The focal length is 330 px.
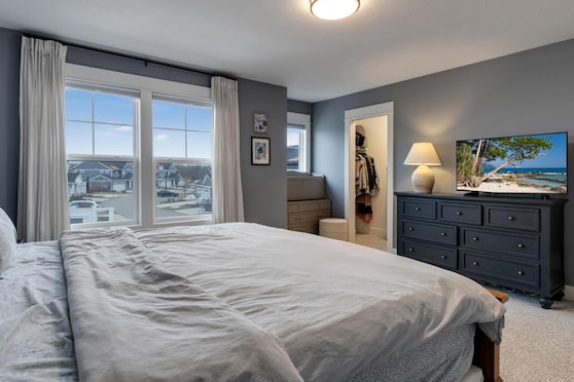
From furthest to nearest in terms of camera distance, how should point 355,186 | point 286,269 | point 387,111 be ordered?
point 355,186, point 387,111, point 286,269

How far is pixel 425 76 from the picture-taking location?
417 centimetres

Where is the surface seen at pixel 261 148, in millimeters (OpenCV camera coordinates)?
(-339, -567, 4407)

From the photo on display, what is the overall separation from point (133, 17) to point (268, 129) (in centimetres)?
217

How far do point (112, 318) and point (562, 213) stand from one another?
3.75 meters

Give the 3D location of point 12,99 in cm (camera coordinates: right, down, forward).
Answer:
(-238, -80, 283)

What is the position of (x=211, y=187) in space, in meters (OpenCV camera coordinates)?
(-0.94, -0.04, 4.07)

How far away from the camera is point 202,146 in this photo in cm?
402

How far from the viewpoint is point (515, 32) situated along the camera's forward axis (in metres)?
2.92

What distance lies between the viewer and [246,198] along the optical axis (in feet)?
14.1

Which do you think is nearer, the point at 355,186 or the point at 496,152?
the point at 496,152

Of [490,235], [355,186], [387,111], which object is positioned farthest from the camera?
[355,186]

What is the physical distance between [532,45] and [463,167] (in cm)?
130

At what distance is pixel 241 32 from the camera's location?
2.89 meters

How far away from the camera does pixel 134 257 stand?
1.49 m

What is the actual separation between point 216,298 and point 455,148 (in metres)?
3.75

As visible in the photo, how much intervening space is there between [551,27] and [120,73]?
3.95m

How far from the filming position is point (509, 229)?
3087 mm

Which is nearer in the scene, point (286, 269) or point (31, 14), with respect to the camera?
point (286, 269)

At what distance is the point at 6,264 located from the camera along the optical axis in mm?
1411

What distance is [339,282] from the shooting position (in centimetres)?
128

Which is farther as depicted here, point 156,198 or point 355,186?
point 355,186

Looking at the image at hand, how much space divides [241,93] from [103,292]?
3.49 metres
